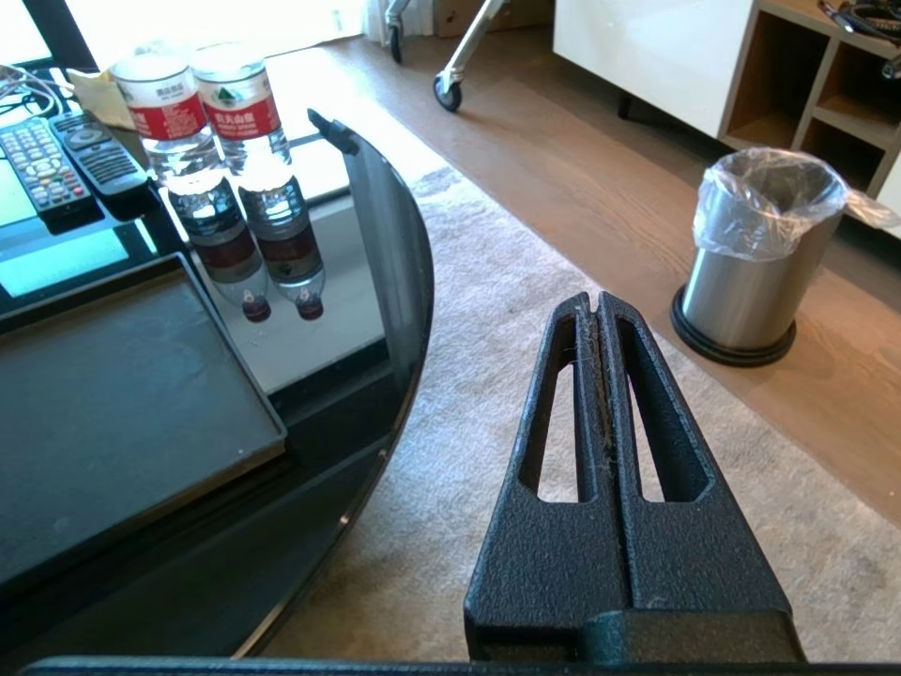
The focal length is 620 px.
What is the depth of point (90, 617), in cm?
33.0
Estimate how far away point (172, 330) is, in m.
0.470
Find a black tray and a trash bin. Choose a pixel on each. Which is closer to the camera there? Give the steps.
Black tray: pixel (82, 414), depth: about 41.6 cm
Trash bin: pixel (754, 259), depth: about 88.4 cm
Depths: 41.6 < 88.4
Closer: black tray
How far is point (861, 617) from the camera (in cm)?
80.5
